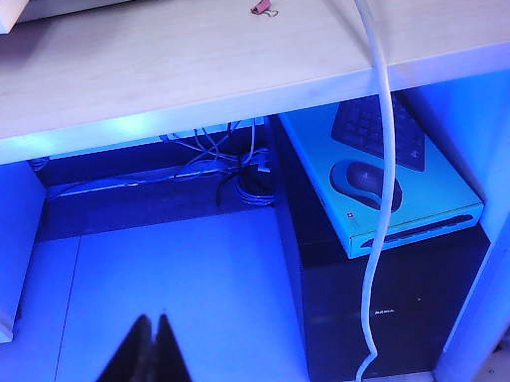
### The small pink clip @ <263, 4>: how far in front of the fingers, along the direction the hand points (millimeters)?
329 mm.

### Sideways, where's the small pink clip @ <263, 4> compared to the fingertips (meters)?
0.058 m to the right.

